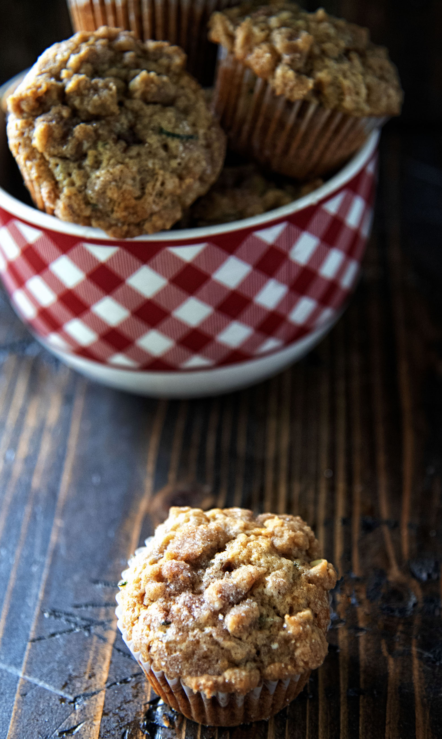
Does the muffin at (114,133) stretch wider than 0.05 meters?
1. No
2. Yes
2

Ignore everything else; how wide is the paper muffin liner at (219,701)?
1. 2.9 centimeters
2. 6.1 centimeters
2

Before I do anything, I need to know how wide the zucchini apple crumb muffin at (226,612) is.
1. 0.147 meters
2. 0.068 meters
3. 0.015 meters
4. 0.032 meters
2

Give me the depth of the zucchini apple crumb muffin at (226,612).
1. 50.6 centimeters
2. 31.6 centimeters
2

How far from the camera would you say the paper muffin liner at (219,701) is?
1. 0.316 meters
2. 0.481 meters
1

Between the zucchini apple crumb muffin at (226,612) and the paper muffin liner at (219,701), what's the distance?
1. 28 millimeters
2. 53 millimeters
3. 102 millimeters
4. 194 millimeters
1

